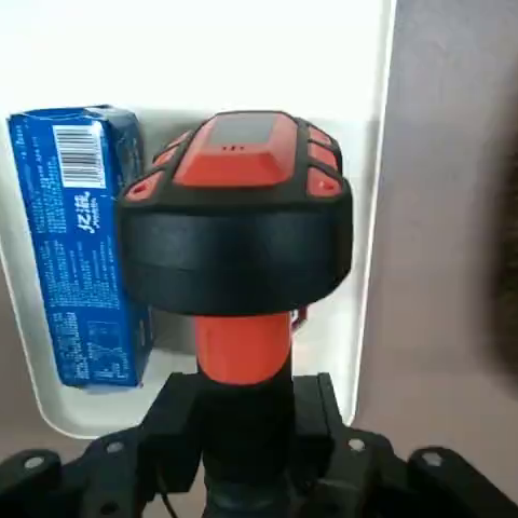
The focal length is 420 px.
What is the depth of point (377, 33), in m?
0.250
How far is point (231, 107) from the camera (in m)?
0.267
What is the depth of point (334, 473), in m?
0.092
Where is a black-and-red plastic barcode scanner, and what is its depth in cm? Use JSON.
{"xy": [235, 227], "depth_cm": 8.2}
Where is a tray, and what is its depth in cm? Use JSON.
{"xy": [173, 62], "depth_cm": 25.7}
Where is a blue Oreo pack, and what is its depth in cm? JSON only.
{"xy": [77, 155], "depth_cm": 22.4}
